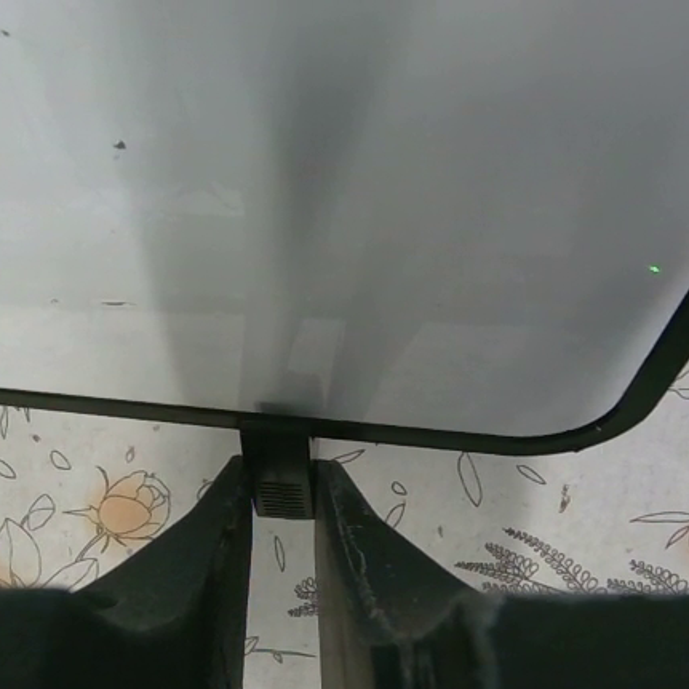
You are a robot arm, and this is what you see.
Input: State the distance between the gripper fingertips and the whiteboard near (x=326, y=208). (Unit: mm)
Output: roughly 75 millimetres
